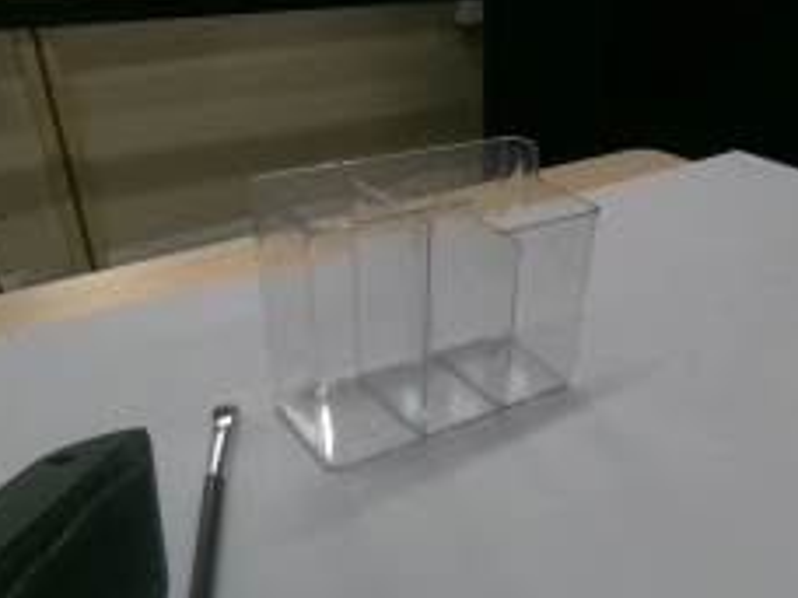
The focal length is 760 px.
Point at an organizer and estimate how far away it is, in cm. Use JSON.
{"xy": [421, 243], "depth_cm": 26.2}
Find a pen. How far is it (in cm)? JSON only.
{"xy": [201, 582], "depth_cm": 24.6}
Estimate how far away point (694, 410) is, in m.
0.341
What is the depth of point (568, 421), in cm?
33.2
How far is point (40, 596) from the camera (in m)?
0.066
